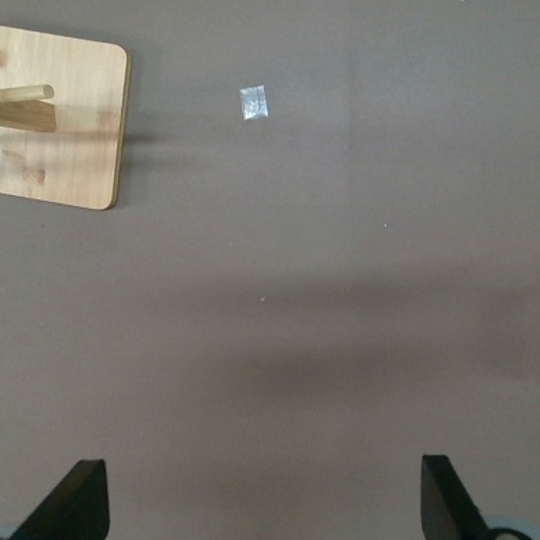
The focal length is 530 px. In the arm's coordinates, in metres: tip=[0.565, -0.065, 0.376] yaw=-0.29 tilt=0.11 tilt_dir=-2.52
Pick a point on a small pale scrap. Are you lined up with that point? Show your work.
Small pale scrap: at (256, 107)
Where the gripper would land: (316, 263)
Error right in the image: about -0.057 m
Error up in the image: about 0.154 m
Image right, in the arm's axes = (cos(yaw), sin(yaw)) = (cos(-0.29), sin(-0.29)) = (0.958, -0.286)
Image up, in the arm's axes = (-sin(yaw), cos(yaw)) = (0.286, 0.958)
Move = error right * image right + error up * image up = -0.057 * (0.958, -0.286) + 0.154 * (0.286, 0.958) = (-0.011, 0.164) m
Goal = tip + move = (0.565, -0.065) + (-0.011, 0.164) = (0.554, 0.099) m
Length of the move = sqrt((-0.011)^2 + 0.164^2) = 0.164 m
Lined up (within 0.02 m)? 0.164 >= 0.02, so no
